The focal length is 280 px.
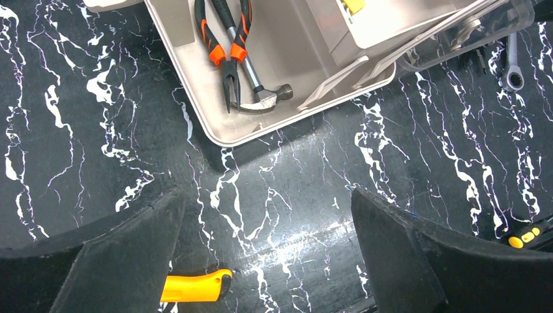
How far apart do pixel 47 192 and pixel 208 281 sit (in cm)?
20.6

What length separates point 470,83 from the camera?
0.457m

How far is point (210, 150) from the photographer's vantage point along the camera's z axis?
0.357 metres

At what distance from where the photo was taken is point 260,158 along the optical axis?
368 millimetres

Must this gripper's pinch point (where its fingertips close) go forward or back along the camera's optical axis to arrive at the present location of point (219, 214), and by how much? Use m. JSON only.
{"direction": "forward", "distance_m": 0.199}

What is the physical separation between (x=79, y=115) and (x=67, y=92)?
0.102 feet

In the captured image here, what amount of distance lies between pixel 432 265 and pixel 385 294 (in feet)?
0.121

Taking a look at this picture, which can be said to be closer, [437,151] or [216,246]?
[216,246]

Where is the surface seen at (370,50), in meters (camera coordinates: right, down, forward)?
(0.084, -0.093, 0.240)

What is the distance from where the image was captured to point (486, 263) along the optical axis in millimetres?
57

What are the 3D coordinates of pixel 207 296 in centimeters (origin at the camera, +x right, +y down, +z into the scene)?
(-7.2, 15.3, 31.3)

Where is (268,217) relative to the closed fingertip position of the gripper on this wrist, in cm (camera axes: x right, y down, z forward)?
(-0.2, 5.6, 21.0)

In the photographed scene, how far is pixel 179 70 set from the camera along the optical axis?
24.9 cm

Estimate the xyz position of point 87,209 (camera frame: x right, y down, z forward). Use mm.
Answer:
(-210, 58, 319)

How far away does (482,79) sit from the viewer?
463mm

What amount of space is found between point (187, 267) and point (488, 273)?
32.8 centimetres

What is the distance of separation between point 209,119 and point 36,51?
0.216 meters

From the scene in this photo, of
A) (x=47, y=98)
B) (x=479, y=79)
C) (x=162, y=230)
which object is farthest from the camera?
(x=479, y=79)

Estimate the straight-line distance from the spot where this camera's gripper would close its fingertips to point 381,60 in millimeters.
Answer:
215

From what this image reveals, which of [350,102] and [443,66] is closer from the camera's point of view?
[350,102]

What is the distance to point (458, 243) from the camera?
2.99 inches

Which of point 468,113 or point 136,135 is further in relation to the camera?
point 468,113

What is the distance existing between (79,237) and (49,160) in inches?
12.22

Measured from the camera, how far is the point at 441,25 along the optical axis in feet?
0.815

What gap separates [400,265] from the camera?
0.310ft

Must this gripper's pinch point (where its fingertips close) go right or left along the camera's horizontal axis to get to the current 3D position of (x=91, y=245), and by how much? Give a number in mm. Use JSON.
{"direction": "left", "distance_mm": 45}

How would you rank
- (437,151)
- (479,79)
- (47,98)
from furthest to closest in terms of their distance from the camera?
(479,79) > (437,151) > (47,98)
